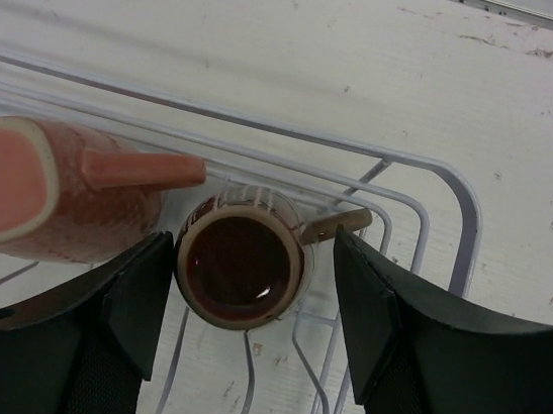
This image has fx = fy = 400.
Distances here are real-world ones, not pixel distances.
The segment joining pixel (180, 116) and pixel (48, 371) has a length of 20.0 cm.
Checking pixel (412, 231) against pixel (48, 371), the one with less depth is pixel (48, 371).
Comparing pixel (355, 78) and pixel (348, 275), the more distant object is pixel (355, 78).
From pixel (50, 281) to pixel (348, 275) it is 20.5 cm.
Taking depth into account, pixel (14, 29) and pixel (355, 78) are 22.1 cm apart.
